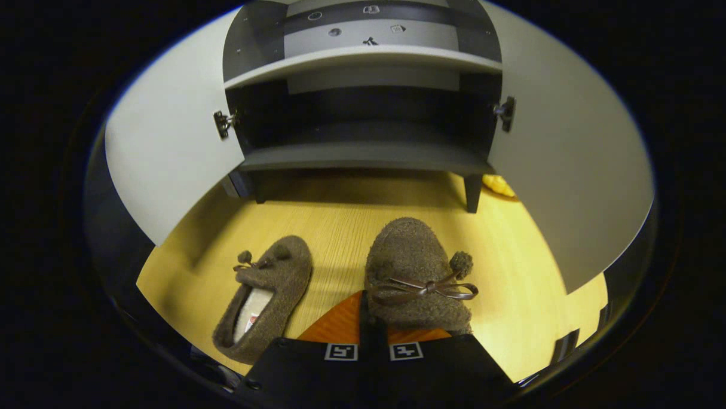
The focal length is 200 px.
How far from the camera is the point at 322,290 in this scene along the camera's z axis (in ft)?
0.758

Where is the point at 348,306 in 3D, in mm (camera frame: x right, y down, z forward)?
(-11, 80, 115)

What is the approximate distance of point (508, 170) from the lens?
18.9 cm

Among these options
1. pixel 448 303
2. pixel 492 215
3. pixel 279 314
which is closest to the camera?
pixel 448 303

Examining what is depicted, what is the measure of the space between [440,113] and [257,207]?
0.558m

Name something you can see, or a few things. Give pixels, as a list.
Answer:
- bow (428, 288)

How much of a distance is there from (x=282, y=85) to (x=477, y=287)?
27.01 inches

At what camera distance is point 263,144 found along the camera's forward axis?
38.4cm

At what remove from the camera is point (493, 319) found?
157mm

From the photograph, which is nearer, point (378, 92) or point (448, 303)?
point (448, 303)

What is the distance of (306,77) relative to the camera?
17.47 inches

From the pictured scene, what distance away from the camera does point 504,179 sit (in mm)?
204

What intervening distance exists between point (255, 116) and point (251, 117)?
0.015 metres

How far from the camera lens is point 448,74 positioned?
1.169 feet

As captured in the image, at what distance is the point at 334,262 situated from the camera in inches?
10.64

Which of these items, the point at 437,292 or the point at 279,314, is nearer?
the point at 437,292

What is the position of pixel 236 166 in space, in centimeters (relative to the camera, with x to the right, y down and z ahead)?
(-24.6, -8.5, 30.3)

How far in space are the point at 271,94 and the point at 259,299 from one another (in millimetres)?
508
